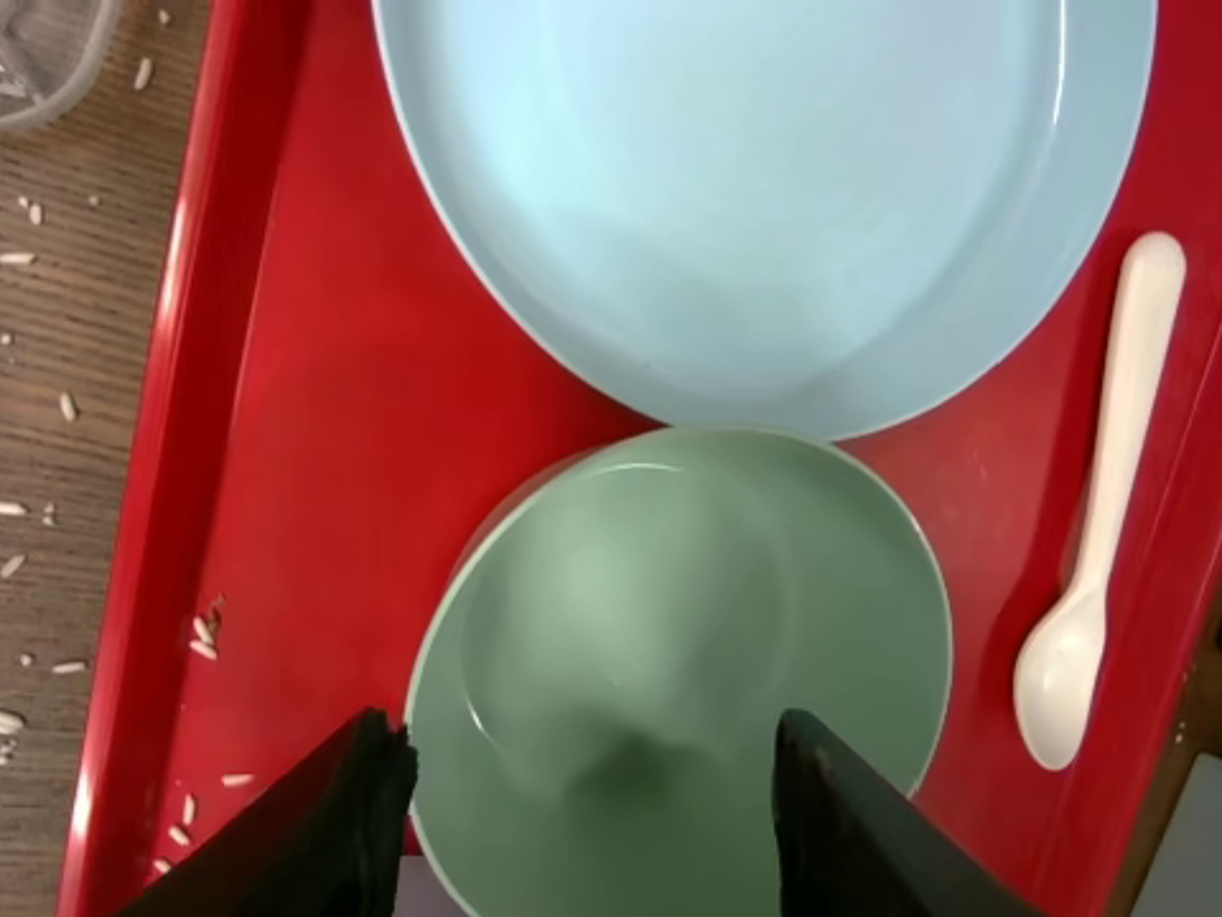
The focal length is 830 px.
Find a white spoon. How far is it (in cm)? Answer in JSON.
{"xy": [1057, 671], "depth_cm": 24.5}
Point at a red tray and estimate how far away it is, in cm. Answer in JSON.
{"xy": [362, 406], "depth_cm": 18.1}
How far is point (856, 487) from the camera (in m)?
0.177
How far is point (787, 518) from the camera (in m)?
0.198
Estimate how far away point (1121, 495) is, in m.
0.239
